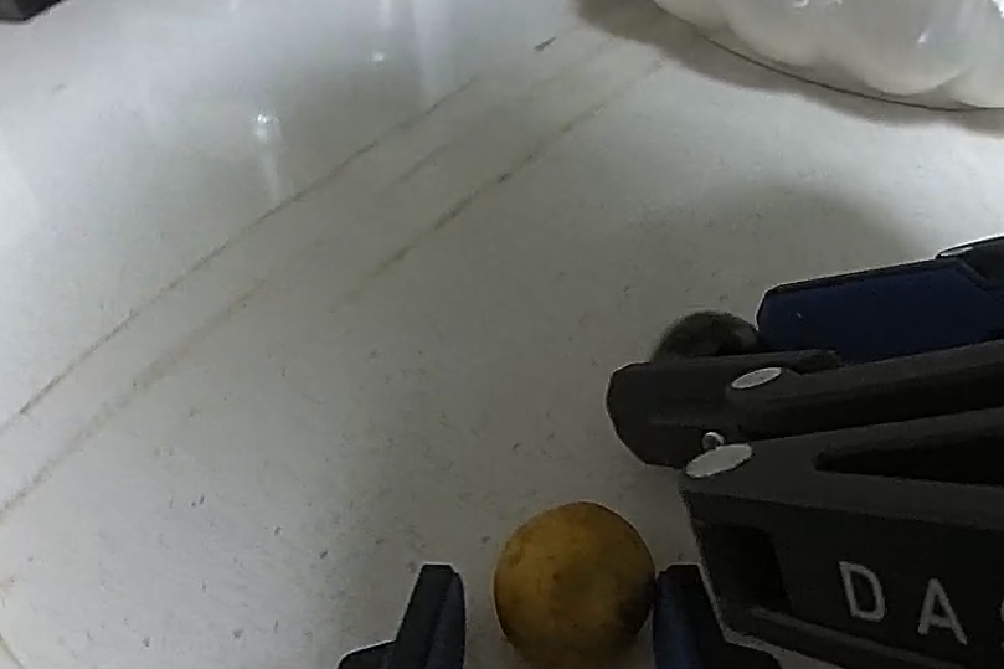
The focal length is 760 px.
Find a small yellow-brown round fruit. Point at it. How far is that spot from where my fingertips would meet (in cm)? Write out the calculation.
Where the fingertips would meet: at (552, 588), depth ~ 13.1 cm
Small yellow-brown round fruit: at (576, 576), depth ~ 11.0 cm
Ahead = object depth - fingertip depth = 11.0 - 13.1 = -2.1 cm
Right of the fingertips ~ 0.4 cm
Down from the fingertips ~ -0.7 cm
Total distance = sqrt(ahead**2 + right**2 + down**2) = sqrt((-2.1)**2 + 0.4**2 + (-0.7)**2) = 2.2 cm
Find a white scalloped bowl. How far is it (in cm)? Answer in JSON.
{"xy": [997, 10], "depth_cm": 18.7}
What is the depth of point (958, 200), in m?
0.218
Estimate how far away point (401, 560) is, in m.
0.134
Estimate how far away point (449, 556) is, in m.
0.135
